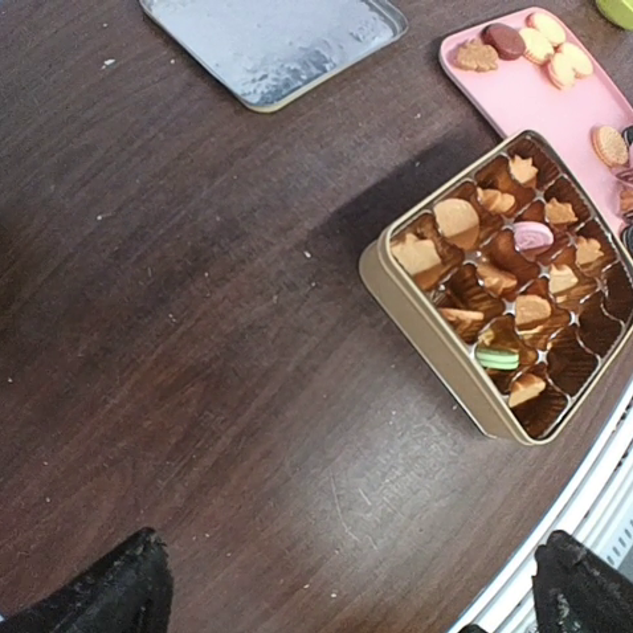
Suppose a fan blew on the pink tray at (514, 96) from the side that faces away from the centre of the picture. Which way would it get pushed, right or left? left
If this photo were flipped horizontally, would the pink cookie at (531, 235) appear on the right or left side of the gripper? left
